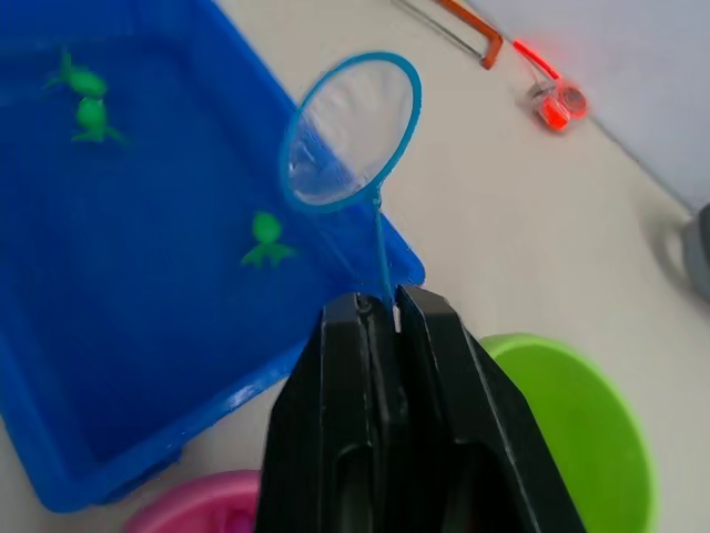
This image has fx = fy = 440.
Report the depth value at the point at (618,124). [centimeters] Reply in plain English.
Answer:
The camera sees the point at (618,124) at a depth of 57 centimeters.
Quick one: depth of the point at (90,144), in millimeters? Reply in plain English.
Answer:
The point at (90,144) lies at roughly 281 millimeters from the camera.
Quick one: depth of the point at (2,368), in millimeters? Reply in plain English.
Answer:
The range from the camera to the point at (2,368) is 155 millimeters.
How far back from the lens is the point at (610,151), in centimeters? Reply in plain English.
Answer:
The point at (610,151) is at a depth of 54 centimeters.
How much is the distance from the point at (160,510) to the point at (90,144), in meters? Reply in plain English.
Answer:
The actual distance between the point at (160,510) and the point at (90,144) is close to 0.23 meters.
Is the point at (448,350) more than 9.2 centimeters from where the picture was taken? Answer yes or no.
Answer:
No.
